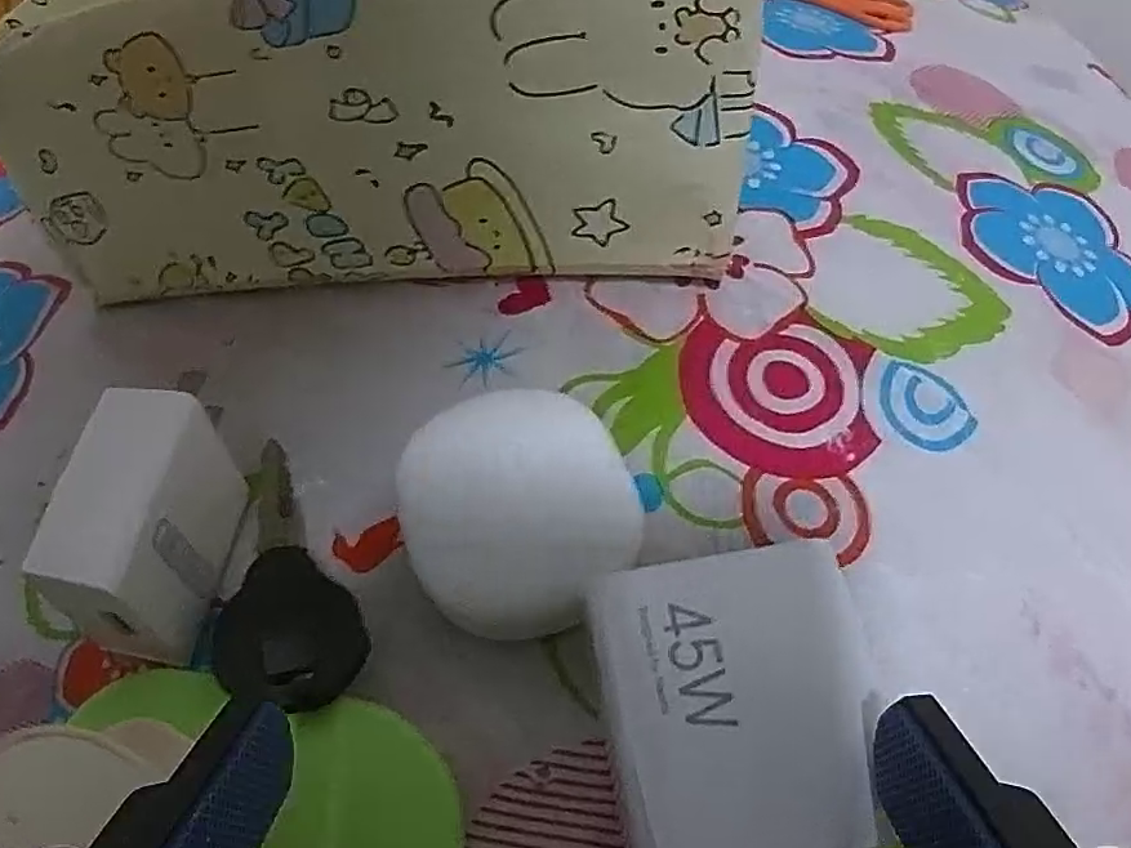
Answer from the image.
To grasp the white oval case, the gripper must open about 1.8 inches.
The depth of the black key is 5.6 inches.
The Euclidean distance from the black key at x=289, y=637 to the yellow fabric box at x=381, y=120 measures 4.4 inches.
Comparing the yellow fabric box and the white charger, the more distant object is the yellow fabric box.
